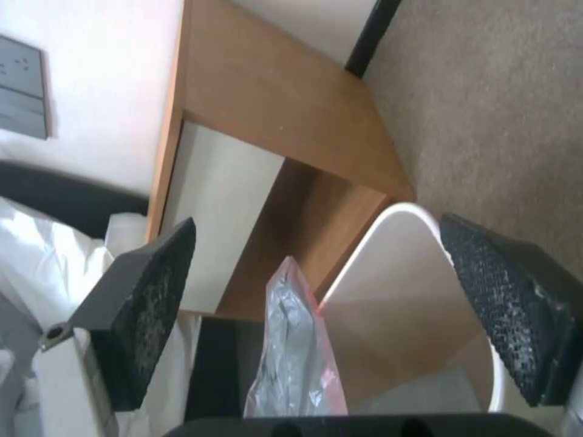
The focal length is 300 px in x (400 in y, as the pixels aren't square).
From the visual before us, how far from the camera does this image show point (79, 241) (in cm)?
71.8

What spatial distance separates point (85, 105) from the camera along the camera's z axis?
673mm

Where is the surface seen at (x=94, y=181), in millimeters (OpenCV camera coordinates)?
(-538, -75, 799)

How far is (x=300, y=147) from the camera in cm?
46.0

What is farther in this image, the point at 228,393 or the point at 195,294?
the point at 228,393

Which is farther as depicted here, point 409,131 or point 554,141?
point 409,131

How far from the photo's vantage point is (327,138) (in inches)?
20.20

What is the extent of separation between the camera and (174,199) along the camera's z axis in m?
0.447

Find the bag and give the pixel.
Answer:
(292,357)

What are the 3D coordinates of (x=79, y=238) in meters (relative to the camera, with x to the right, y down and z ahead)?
(-0.521, 0.036, 0.720)

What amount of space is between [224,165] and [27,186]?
0.636m

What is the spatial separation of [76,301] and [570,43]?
0.994 m

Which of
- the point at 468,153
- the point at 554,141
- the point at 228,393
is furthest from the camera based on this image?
the point at 228,393

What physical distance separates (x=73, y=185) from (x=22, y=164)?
110mm

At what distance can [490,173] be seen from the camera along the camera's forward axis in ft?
1.504

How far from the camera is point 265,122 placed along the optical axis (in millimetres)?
447

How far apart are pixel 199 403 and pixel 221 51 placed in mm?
557

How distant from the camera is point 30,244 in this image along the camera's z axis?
0.687 meters
